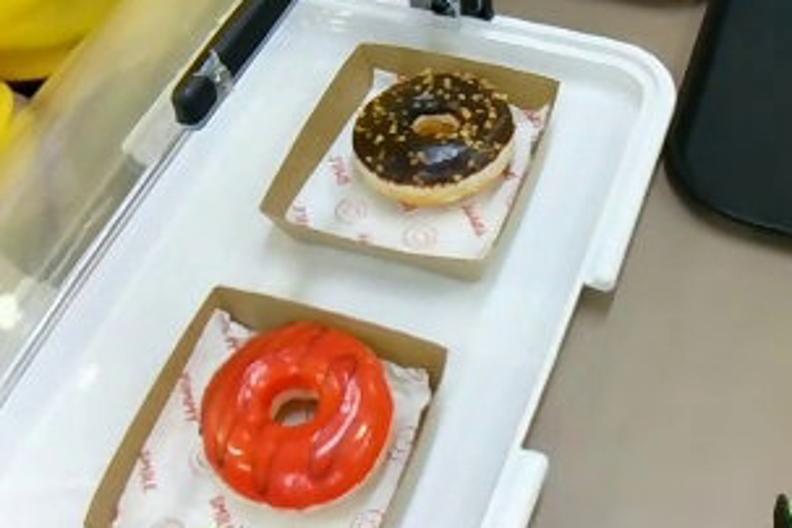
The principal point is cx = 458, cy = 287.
in camera coordinates (x forward, y left, z up), what is the position of the red-glazed donut? use mm.
(413, 77, -81)
